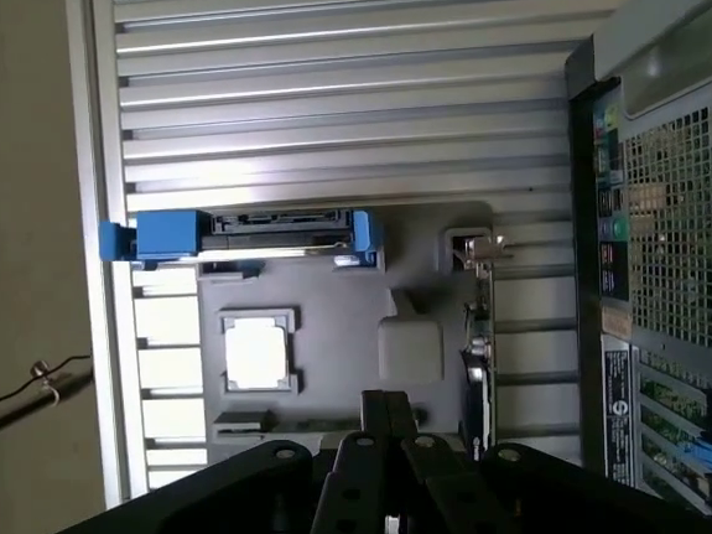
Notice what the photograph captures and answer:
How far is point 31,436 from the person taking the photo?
4.399ft

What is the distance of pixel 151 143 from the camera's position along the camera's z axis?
36.8 cm

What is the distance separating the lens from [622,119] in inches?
11.62

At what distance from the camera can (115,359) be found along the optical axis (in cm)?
37.9

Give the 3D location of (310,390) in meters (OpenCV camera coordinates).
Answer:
(-0.034, 0.091, 0.359)

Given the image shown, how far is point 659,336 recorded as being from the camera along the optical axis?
268mm

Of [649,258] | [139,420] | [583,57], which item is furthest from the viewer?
[139,420]

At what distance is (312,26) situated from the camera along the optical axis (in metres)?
0.358

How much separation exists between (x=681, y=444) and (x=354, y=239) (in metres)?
0.236

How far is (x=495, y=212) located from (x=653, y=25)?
0.495 feet

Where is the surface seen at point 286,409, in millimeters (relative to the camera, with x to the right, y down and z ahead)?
(-52, 106, 361)

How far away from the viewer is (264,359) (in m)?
0.347

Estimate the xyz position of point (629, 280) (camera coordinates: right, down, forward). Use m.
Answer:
(0.167, 0.008, 0.298)

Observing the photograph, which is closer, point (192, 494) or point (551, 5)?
point (192, 494)

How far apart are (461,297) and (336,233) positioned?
6.77 inches

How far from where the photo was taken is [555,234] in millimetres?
355

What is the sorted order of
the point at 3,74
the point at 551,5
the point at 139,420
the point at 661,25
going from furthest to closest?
the point at 3,74 → the point at 139,420 → the point at 551,5 → the point at 661,25

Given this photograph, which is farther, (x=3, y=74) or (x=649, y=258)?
(x=3, y=74)

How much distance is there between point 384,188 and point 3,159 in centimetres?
138.8

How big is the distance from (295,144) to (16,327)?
134.1cm

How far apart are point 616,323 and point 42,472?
1.568 metres

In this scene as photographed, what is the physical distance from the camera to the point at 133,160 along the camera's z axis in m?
0.371

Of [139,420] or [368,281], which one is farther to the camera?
[139,420]
